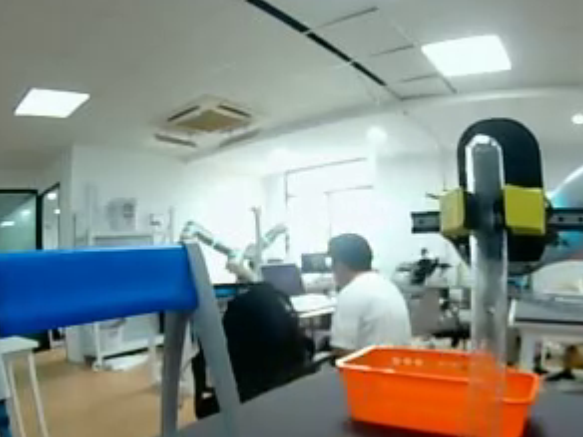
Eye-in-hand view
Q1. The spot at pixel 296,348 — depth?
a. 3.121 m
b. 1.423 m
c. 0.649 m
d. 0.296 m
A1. b.

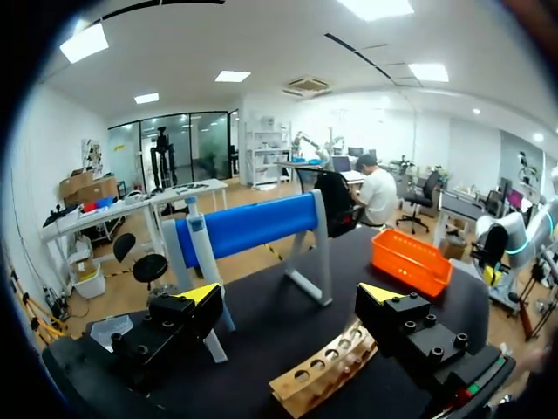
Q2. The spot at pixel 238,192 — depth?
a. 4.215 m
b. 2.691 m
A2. a.

